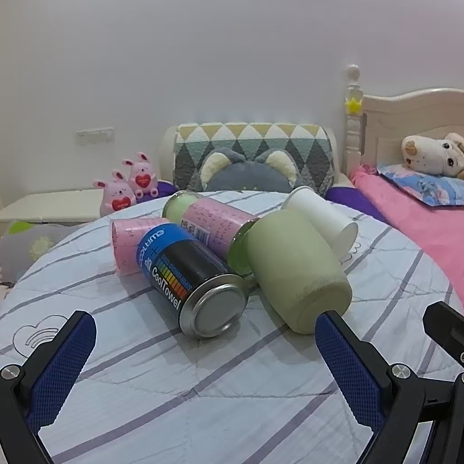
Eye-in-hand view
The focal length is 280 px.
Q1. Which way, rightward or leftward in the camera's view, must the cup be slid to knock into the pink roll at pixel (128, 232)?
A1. Leftward.

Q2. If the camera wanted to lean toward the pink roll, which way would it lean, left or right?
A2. Left.

